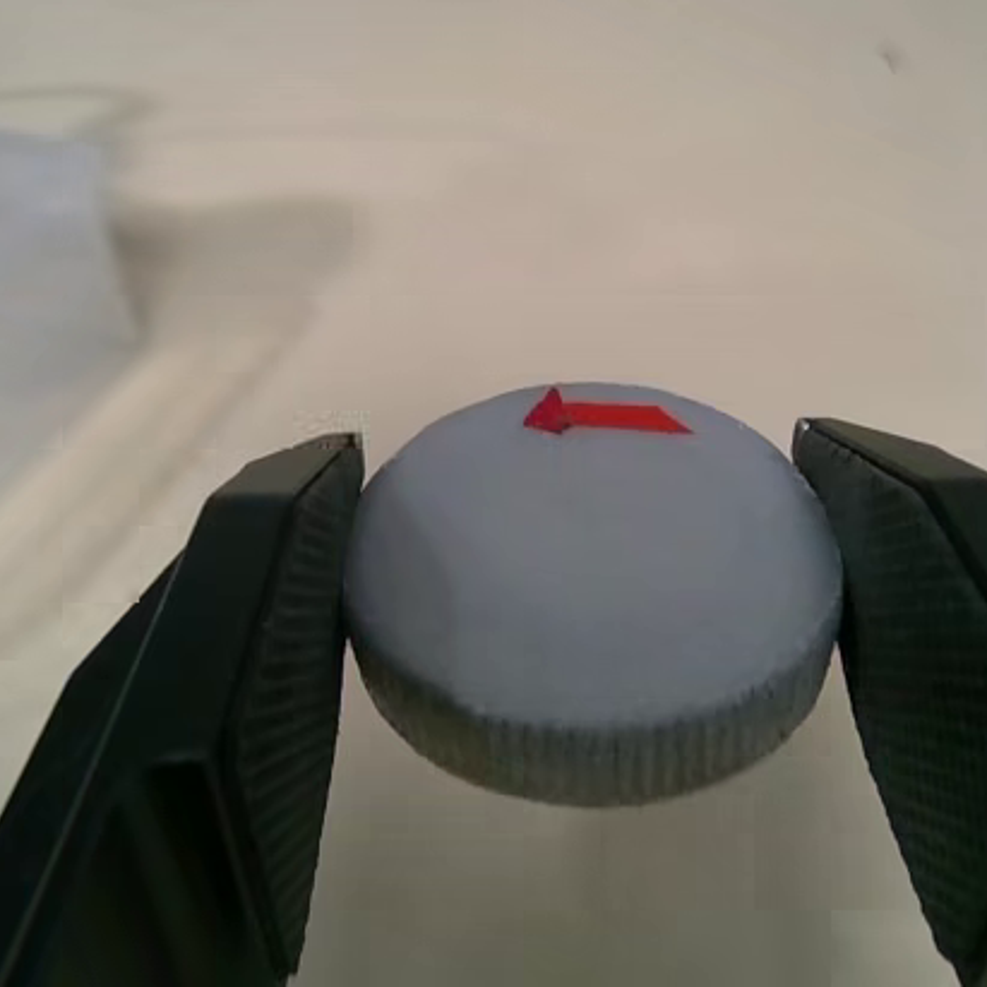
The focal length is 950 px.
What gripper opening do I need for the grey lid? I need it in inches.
1.7 in
